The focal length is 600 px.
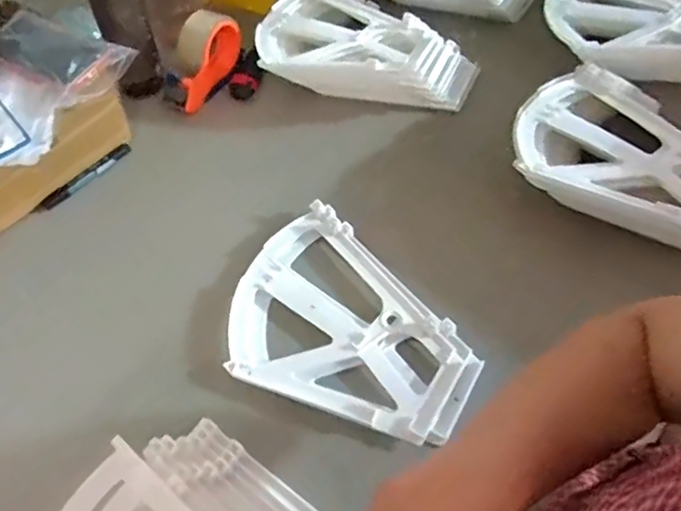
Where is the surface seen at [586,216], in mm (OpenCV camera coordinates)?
(277, -45, 709)

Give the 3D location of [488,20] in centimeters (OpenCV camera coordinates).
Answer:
(23.2, -37.2, 96.2)

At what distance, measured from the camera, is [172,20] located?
0.91 meters

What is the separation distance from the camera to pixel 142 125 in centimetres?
80.8

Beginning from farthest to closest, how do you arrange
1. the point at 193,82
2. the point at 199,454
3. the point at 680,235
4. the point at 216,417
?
the point at 193,82 → the point at 680,235 → the point at 216,417 → the point at 199,454

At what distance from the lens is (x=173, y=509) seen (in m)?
0.48

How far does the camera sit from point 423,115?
0.81 meters

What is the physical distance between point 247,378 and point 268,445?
0.07m

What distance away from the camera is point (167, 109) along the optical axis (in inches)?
32.26

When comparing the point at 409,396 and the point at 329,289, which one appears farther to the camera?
the point at 329,289

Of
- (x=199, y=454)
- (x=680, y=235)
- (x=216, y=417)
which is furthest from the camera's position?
(x=680, y=235)

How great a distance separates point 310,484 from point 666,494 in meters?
0.32

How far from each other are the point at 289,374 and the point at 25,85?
1.489 feet

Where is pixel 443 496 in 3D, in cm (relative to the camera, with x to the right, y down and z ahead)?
(5.6, 13.2, 34.3)

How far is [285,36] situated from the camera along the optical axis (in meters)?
0.83

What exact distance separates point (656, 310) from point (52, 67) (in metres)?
0.65

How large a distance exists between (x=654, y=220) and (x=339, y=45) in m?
0.42

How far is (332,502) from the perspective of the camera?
0.54 metres

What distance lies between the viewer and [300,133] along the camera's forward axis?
84.6 cm

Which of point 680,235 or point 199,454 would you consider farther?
point 680,235

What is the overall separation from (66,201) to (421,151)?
1.507 feet

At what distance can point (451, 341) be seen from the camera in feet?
2.03
